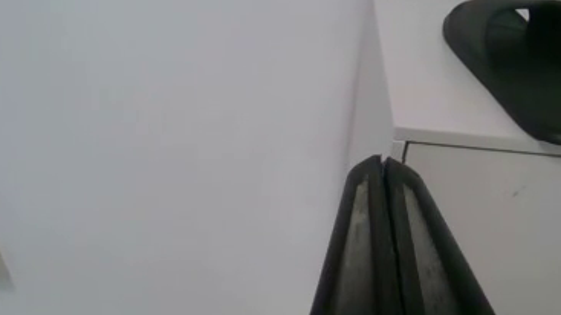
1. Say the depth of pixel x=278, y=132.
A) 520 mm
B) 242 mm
A)
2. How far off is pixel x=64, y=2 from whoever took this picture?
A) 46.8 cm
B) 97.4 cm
A)
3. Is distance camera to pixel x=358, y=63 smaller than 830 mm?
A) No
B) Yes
B)
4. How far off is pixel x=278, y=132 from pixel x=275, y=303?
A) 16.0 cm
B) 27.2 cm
B)
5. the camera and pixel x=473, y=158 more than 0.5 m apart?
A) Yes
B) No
B)
